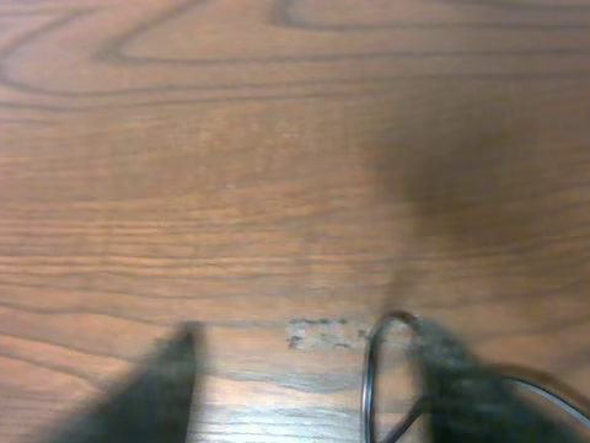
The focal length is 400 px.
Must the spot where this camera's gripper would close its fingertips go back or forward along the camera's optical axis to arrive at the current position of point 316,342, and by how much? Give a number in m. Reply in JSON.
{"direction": "forward", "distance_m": 0.136}

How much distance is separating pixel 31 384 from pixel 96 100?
0.207 meters

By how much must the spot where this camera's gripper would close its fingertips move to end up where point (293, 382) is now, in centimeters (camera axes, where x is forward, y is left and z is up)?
(13.4, 0.2, -5.8)

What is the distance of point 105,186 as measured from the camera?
288 millimetres

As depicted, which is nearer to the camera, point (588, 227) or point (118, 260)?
point (588, 227)

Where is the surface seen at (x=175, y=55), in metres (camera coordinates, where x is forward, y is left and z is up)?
(0.299, 0.090, 0.124)

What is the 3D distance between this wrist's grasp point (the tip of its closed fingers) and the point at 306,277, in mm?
146

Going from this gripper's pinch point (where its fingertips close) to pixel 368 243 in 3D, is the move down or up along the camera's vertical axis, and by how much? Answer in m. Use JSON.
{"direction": "up", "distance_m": 0.022}

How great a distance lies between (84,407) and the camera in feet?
0.836

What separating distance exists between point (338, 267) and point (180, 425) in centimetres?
16.1

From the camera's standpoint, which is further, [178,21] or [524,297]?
[178,21]

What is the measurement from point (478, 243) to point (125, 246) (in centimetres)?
22.5

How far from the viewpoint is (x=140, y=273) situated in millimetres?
267

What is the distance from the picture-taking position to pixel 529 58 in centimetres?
23.8

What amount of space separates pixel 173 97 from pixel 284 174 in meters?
0.106

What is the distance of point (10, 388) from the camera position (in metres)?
0.270

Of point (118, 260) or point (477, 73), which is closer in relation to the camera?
point (477, 73)

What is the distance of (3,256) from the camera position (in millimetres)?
295

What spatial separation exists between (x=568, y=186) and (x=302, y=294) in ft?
0.531

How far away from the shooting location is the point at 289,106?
269 millimetres

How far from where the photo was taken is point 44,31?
0.336 meters

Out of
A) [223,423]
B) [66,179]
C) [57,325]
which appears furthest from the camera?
[66,179]

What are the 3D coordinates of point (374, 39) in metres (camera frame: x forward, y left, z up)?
(0.265, -0.053, 0.122)

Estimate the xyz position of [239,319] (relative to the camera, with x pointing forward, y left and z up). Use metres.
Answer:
(0.245, 0.034, -0.060)

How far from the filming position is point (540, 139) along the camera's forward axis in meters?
0.227

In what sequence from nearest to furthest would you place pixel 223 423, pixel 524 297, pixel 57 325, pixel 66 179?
pixel 524 297 < pixel 223 423 < pixel 57 325 < pixel 66 179

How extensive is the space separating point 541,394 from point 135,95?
32.1cm
